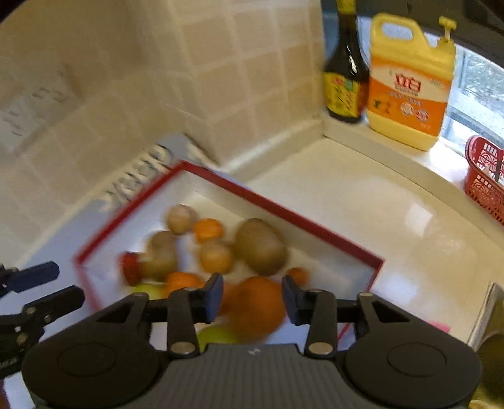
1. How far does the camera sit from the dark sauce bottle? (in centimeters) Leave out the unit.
33.4
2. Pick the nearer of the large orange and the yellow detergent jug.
large orange
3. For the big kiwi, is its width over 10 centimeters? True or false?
false
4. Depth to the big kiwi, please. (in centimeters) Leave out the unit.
23.9
